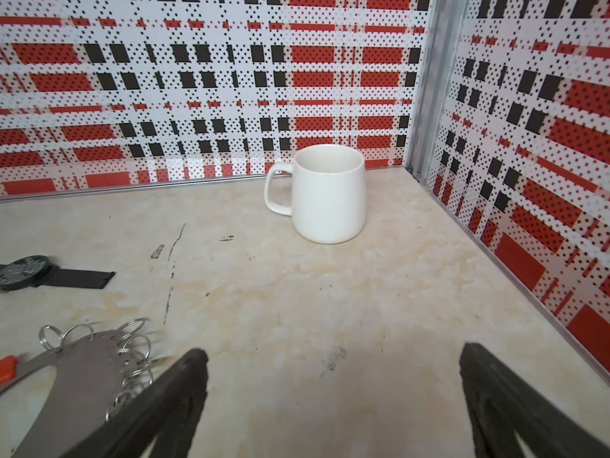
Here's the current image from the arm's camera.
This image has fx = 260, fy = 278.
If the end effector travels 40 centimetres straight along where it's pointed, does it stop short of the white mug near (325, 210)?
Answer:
No.
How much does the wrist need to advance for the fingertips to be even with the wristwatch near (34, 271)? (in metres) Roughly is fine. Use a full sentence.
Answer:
Looking down the gripper's axis, the fingertips are behind the wristwatch near (34, 271) by 0.16 metres.
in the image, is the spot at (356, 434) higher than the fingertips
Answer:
No.
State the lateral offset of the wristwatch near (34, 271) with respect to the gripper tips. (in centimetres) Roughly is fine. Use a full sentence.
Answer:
The left/right displacement of the wristwatch near (34, 271) relative to the tool tip is 30 centimetres to the left.
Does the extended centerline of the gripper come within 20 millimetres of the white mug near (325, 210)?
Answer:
No.
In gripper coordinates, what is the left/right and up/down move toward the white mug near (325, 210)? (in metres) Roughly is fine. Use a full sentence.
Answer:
It's 0.01 metres to the left and 0.03 metres down in the gripper's frame.
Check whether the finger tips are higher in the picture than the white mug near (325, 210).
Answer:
No.
